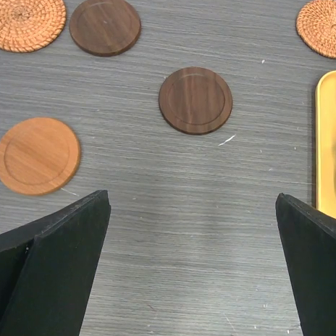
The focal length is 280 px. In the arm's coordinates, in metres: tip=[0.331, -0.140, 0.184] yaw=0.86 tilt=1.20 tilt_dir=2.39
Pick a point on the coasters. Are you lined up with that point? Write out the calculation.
Coasters: pixel (195, 100)
Where the gripper would land, going straight down: (176, 228)
Error right in the picture ≈ 0.018 m
Error up in the picture ≈ 0.150 m
Picture right, in the arm's axes = (cos(yaw), sin(yaw)) = (cos(0.86), sin(0.86)) = (0.652, 0.758)
Picture up, in the arm's axes = (-sin(yaw), cos(yaw)) = (-0.758, 0.652)
Move = error right * picture right + error up * picture up = 0.018 * (0.652, 0.758) + 0.150 * (-0.758, 0.652) = (-0.102, 0.111) m
Goal = tip + move = (0.331, -0.140) + (-0.102, 0.111) = (0.229, -0.029) m
Distance to move = sqrt((-0.102)^2 + 0.111^2) = 0.151 m
Lined up (within 0.02 m)? 0.151 >= 0.02, so no
